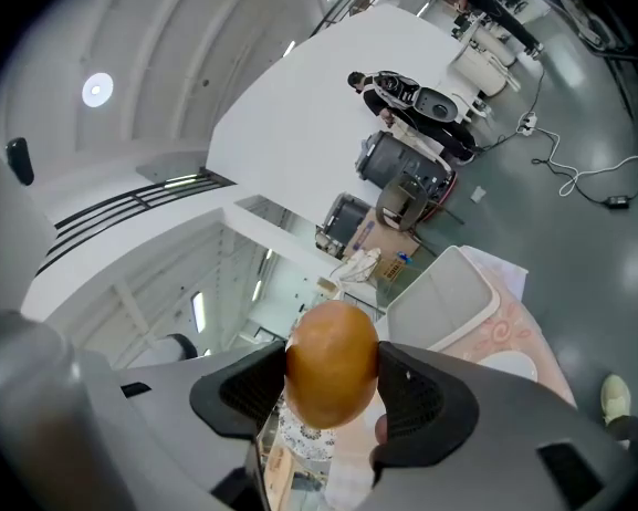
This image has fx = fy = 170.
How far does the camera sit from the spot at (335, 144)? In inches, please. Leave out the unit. 81.6
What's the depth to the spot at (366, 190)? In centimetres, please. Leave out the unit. 226.0
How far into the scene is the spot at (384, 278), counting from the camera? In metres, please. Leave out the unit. 1.833
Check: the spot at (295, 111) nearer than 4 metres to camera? Yes
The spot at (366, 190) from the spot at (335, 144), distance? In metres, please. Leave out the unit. 0.785
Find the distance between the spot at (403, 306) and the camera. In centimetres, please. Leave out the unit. 46.7
